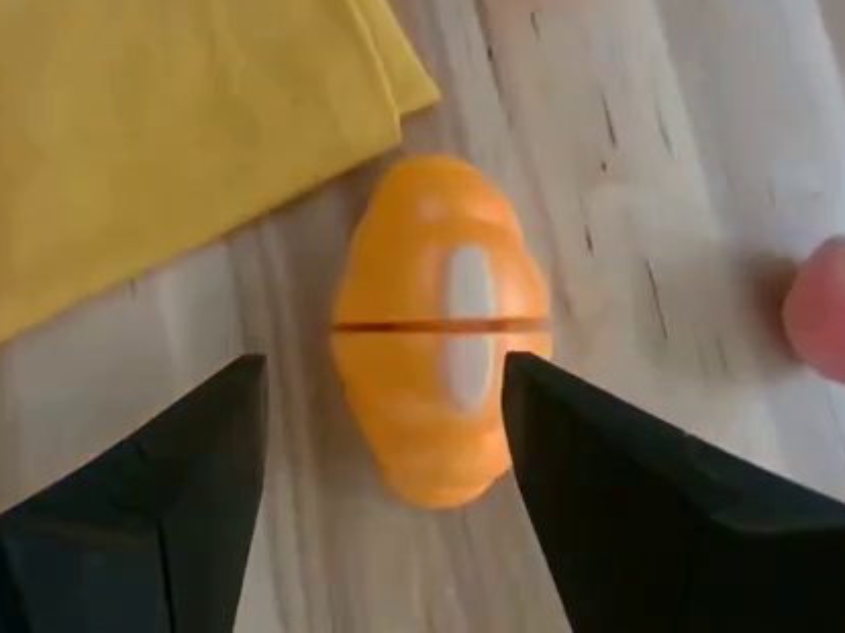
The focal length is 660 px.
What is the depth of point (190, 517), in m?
0.066
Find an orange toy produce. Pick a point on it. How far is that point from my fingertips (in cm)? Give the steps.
Where the fingertips would meet: pixel (396, 379), depth ≈ 10.9 cm
Orange toy produce: pixel (443, 299), depth ≈ 12.1 cm
Ahead = object depth − fingertip depth = 12.1 − 10.9 = 1.2 cm
Right of the fingertips ≈ 1.0 cm
Down from the fingertips ≈ -1.3 cm
Straight-line distance = √(ahead² + right² + down²) = √(1.2² + 1.0² + (-1.3)²) = 2.0 cm
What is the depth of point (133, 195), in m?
0.140
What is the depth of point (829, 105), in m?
0.168
